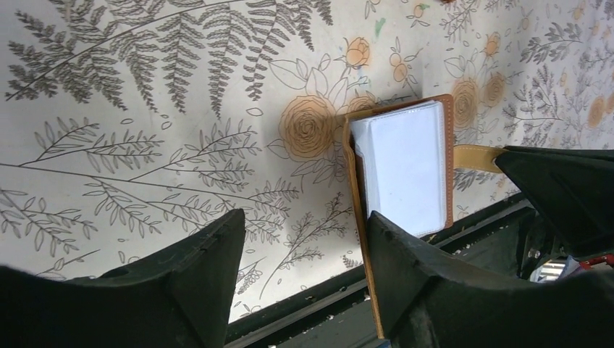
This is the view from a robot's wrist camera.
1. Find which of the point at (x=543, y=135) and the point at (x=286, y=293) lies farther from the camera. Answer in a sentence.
The point at (x=543, y=135) is the more distant one.
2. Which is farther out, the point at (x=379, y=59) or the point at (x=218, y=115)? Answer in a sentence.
I'd go with the point at (x=379, y=59).
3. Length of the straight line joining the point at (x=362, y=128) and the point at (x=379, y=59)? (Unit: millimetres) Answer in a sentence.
That's roughly 52 millimeters.
